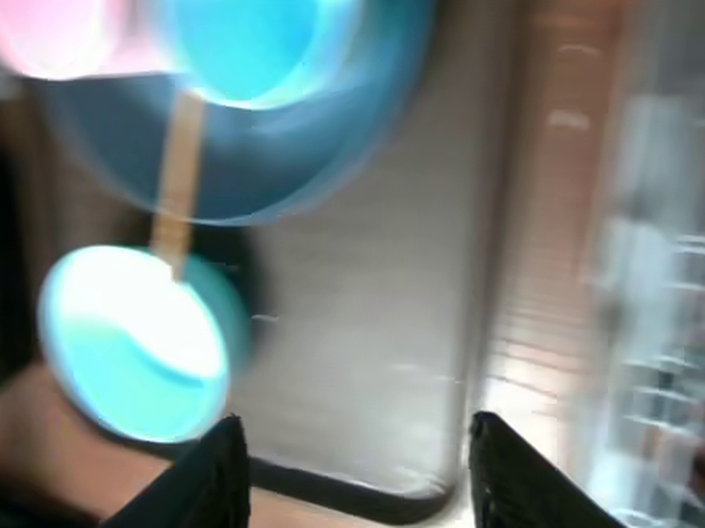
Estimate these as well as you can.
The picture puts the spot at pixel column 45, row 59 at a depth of 215 millimeters.
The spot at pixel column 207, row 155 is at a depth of 289 millimeters.
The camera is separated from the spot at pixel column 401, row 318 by 281 millimeters.
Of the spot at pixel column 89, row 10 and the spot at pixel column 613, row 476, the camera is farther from the spot at pixel column 613, row 476.
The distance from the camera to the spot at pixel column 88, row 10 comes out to 203 millimeters.
